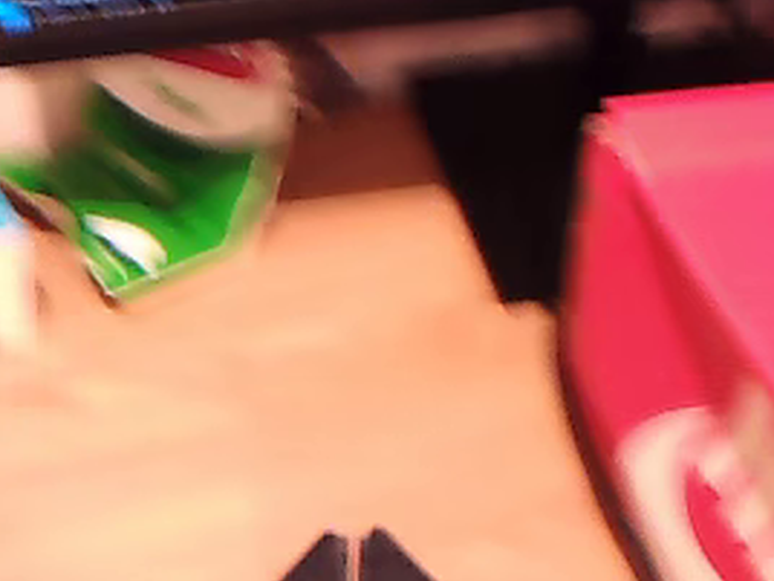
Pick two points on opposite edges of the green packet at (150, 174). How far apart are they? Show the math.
True size ≈ 11.5 cm
Opposite edges: (73, 245), (271, 67)
Size in pixels = √((271 − 73)² + (245 − 67)²) = 266 px
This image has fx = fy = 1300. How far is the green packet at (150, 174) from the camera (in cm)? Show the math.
Distance = focal length × true size ÷ size in pixels = 1300 × 11.5 ÷ 266 = 56.2 cm
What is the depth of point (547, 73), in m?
0.678
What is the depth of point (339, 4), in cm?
46.6
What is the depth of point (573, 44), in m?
0.672
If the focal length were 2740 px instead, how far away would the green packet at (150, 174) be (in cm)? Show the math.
Distance = focal length × true size ÷ size in pixels = 2740 × 11.5 ÷ 266 = 118.5 cm
